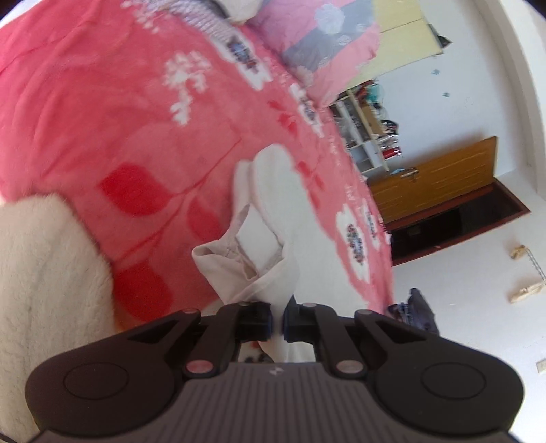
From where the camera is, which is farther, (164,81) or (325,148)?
(325,148)

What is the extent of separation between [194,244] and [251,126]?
262 mm

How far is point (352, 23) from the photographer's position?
0.614 metres

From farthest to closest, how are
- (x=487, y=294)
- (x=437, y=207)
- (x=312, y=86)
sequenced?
(x=437, y=207), (x=487, y=294), (x=312, y=86)

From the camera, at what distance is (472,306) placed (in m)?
1.408

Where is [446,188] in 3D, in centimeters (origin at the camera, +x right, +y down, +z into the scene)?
(191.1, -50.3, 233.0)

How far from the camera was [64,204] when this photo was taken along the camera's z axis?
0.387 ft

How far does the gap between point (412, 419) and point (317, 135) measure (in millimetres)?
851

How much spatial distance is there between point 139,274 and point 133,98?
0.151m

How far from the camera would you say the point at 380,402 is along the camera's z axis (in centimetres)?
4.6

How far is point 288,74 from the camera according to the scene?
0.744 meters

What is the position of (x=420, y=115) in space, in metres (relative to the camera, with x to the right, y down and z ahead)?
(1.529, -1.243, 2.148)

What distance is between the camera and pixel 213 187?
9.50 inches

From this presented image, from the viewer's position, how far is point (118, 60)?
0.537ft

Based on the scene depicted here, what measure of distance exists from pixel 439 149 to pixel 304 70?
2.307 m

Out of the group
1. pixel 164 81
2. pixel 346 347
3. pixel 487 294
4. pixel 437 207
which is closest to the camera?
pixel 346 347

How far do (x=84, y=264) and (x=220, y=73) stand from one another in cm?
36.3

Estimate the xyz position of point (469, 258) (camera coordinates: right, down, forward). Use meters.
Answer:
(1.700, 0.217, 1.737)

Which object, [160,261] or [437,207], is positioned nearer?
[160,261]

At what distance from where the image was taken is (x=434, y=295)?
1.721m

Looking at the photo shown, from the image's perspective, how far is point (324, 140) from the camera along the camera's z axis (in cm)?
83.9

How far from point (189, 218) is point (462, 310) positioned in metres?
2.012

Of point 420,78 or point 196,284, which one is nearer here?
point 196,284
